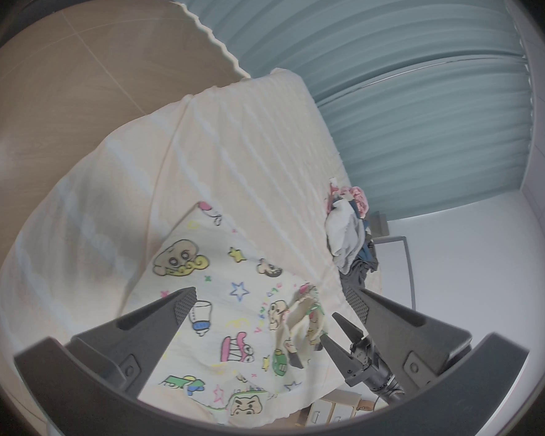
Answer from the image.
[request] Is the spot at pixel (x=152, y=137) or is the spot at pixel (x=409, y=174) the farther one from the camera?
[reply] the spot at pixel (x=409, y=174)
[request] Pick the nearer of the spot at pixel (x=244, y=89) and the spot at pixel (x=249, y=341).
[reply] the spot at pixel (x=249, y=341)
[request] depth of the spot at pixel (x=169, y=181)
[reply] approx. 16.7cm
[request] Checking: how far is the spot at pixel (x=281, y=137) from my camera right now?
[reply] approx. 42.6cm
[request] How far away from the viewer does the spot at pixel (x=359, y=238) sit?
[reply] approx. 58.4cm
